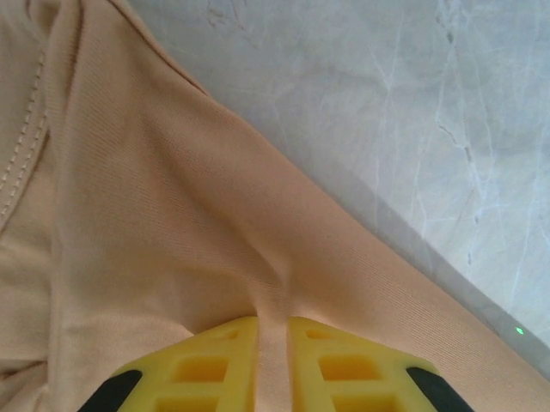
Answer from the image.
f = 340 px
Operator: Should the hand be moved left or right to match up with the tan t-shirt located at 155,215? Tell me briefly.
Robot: Going by the photo, left.
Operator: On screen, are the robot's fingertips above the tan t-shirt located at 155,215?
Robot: No.
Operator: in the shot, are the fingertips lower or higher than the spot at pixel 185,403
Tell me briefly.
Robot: In the shot, the fingertips appear higher than the spot at pixel 185,403.
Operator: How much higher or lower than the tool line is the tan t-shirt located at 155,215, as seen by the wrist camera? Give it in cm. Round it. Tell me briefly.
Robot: Around 3 centimetres up, I think.
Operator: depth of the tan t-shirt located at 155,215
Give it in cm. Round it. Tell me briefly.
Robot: Roughly 9 centimetres.
